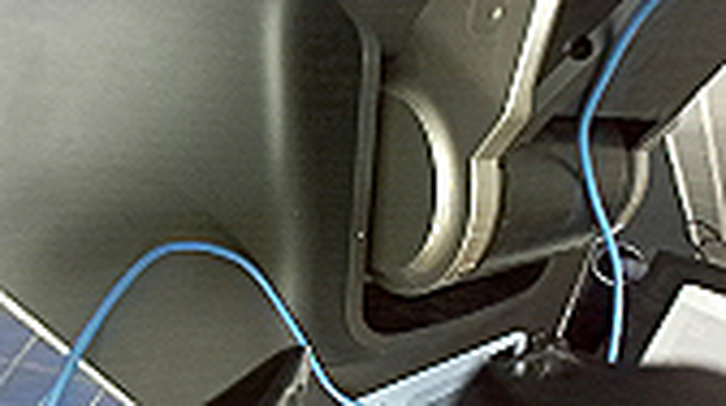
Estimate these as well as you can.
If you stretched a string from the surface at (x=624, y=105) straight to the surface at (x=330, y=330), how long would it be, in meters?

0.20 meters.

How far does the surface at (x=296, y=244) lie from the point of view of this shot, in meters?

0.22 meters.

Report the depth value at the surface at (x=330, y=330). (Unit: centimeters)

24 centimeters.

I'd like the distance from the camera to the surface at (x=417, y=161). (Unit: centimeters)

18 centimeters.

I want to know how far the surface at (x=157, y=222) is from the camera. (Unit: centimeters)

19 centimeters.

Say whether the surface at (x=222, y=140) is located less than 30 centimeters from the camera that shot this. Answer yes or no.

Yes.

